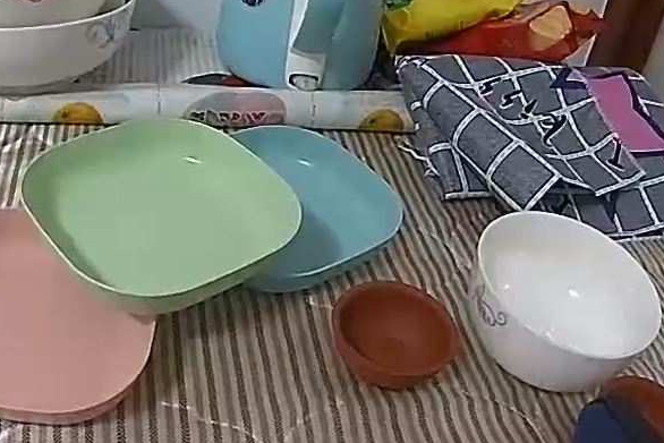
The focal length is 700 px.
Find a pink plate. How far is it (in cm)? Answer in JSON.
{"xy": [14, 321], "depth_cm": 36.4}
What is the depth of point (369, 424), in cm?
35.6
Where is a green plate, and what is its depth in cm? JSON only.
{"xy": [161, 219], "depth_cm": 40.9}
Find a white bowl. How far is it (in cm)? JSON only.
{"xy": [563, 298], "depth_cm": 42.5}
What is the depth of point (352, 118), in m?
0.569
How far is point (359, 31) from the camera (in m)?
0.590
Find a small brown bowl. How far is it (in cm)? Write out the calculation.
Position in the image: (393, 334)
Edges: (332, 339), (459, 331)
Size in pixels = √((459 - 332)² + (339 - 331)²) = 127 px
Actual size ≈ 7.2 cm
Distance = focal length · actual size / size in pixels = 700 · 7.2 / 127 = 39.7 cm
